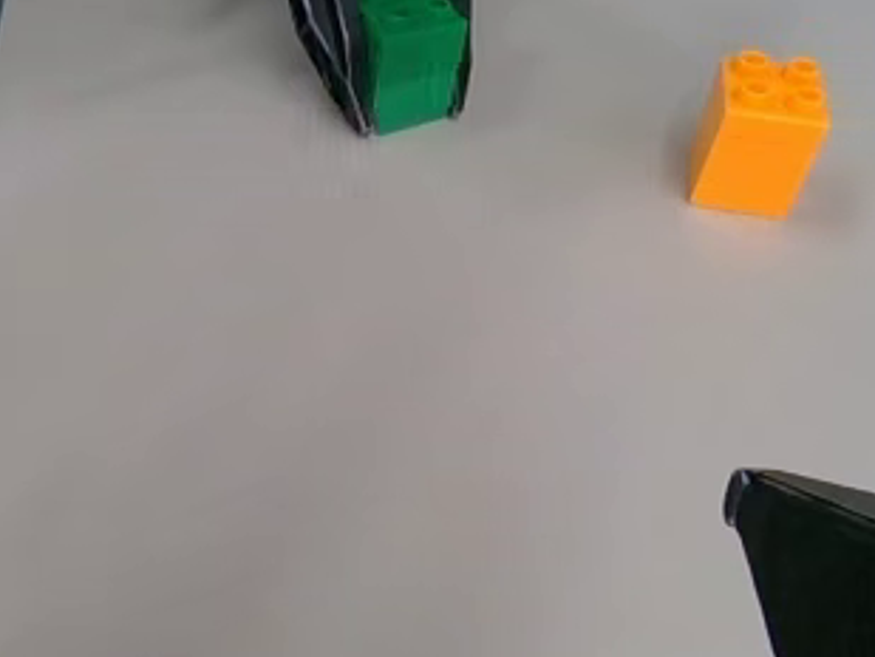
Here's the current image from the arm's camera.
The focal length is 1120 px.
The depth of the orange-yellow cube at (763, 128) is 32.5 cm.
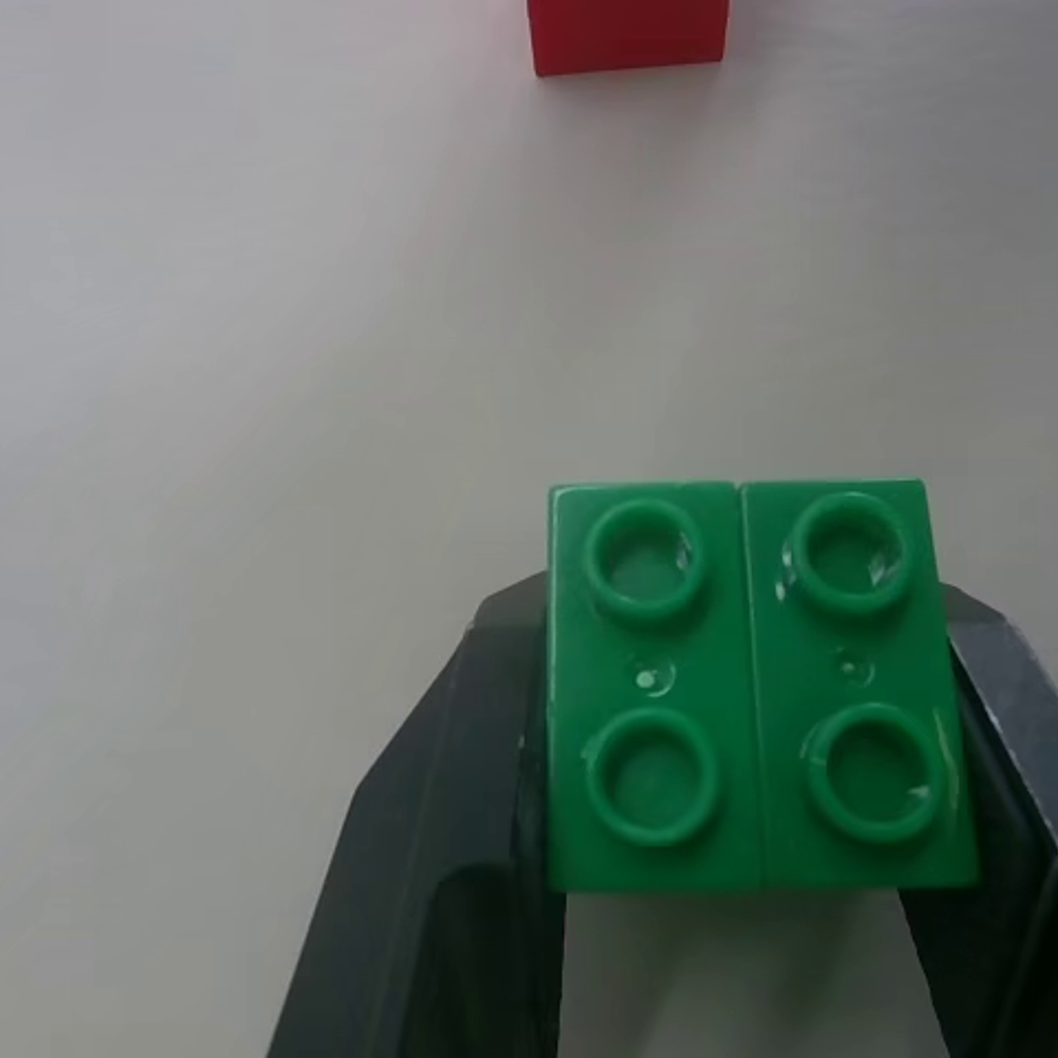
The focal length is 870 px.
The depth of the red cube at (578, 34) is 14.1 cm.
